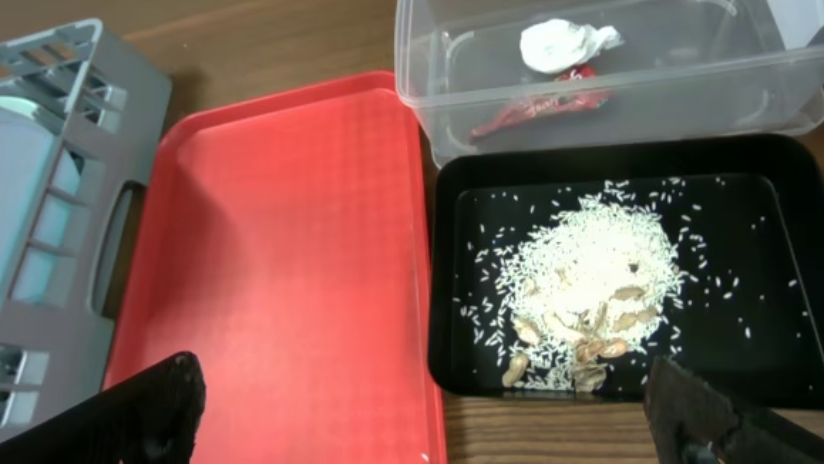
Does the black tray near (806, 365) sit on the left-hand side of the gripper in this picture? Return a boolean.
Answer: false
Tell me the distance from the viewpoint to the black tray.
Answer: 297 millimetres
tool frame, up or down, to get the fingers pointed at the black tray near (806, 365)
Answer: down
